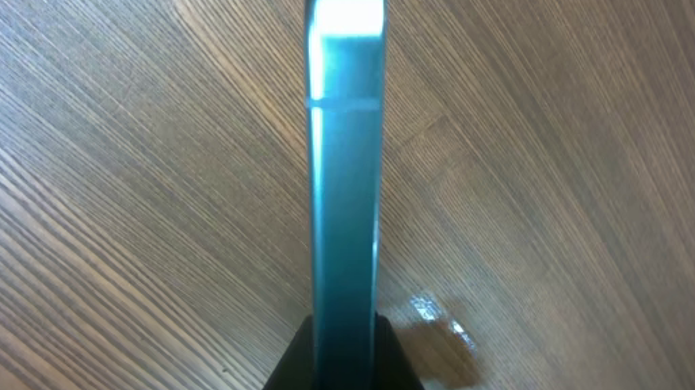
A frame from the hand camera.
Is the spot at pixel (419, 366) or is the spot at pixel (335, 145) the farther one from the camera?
spot at pixel (419, 366)

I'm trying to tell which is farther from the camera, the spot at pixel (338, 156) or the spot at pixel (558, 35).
spot at pixel (558, 35)

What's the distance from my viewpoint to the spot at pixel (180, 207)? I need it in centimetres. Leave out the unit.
28.4

